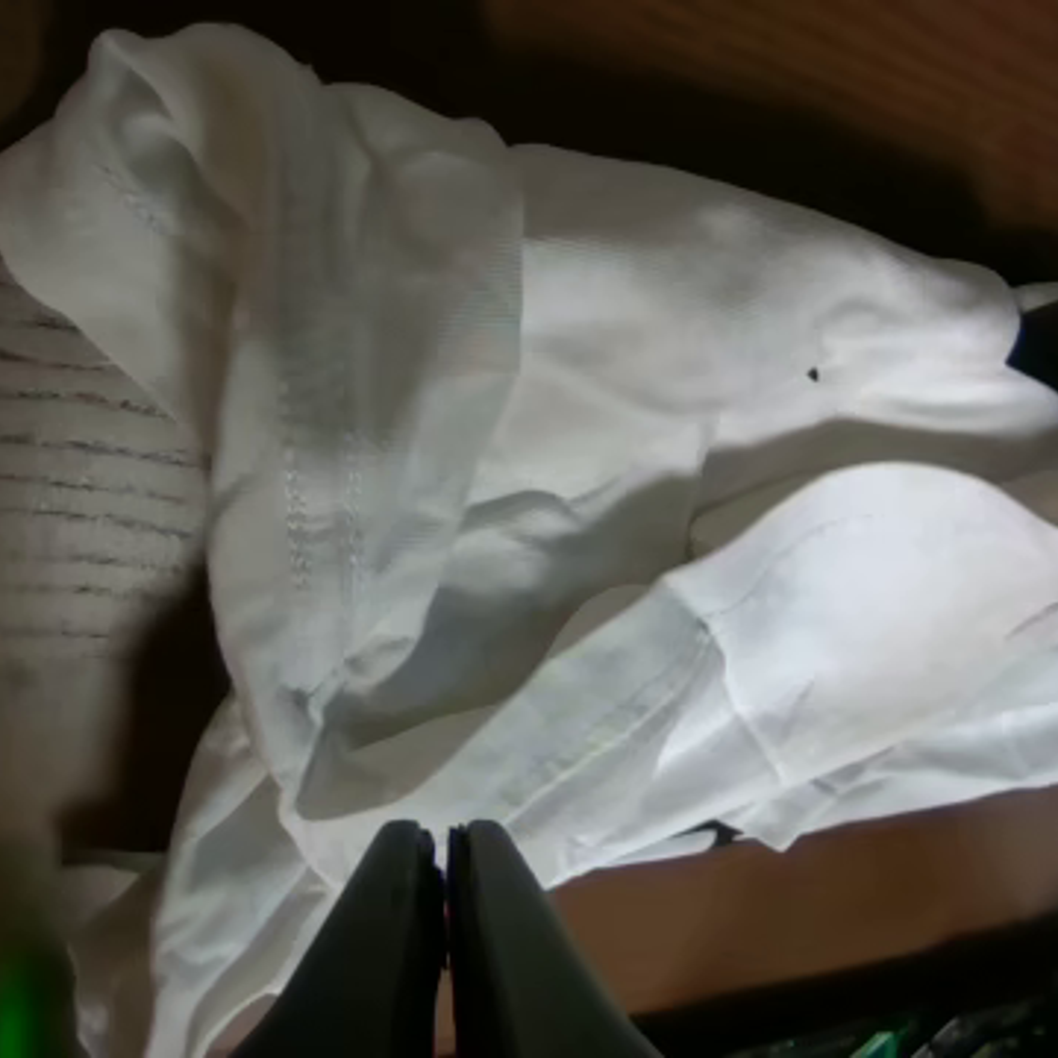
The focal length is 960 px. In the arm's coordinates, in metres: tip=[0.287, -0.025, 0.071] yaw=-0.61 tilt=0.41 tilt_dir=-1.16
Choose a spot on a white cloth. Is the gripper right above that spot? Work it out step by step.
White cloth: at (571, 386)
Where the gripper would land: (325, 598)
Gap right in the image ≈ 0.042 m
Gap up in the image ≈ 0.016 m
Image right, in the arm's axes = (cos(yaw), sin(yaw)) = (cos(-0.61), sin(-0.61)) = (0.820, -0.573)
Image up, in the arm's axes = (-sin(yaw), cos(yaw)) = (0.573, 0.820)
Move = gap right × image right + gap up × image up = 0.042 × (0.820, -0.573) + 0.016 × (0.573, 0.820) = (0.044, -0.011) m
New position = tip + move = (0.287, -0.025) + (0.044, -0.011) = (0.331, -0.036) m
Distance to move = √(0.044² + (-0.011)²) = 0.045 m
Lined up (within 0.02 m)? 0.045 ≥ 0.02, so no
